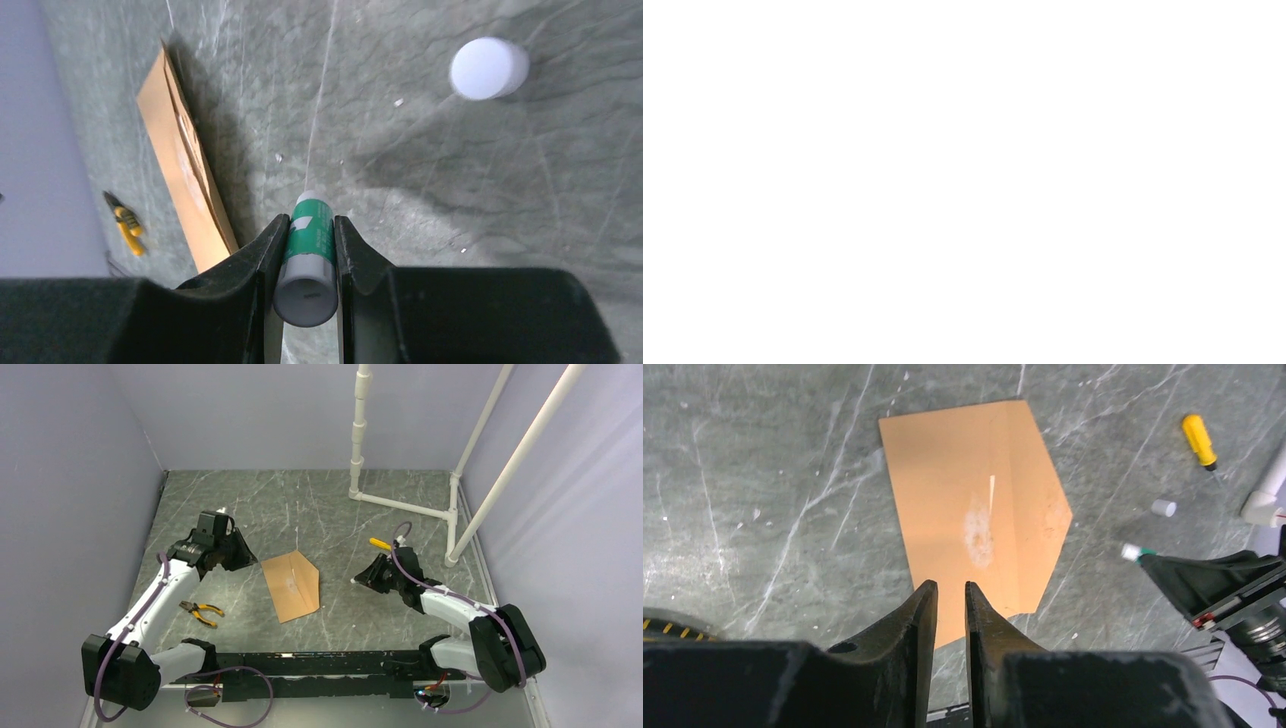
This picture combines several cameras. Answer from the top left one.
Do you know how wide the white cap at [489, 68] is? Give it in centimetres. The real width of the white cap at [489, 68] is roughly 1.9 cm.
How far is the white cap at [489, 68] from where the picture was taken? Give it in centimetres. The camera sees the white cap at [489, 68] at a depth of 10.5 cm.
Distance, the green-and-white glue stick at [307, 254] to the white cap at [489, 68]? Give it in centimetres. Taking depth into account, the green-and-white glue stick at [307, 254] and the white cap at [489, 68] are 8.4 cm apart.
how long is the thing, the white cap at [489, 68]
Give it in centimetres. The maximum extent of the white cap at [489, 68] is roughly 2.7 cm.
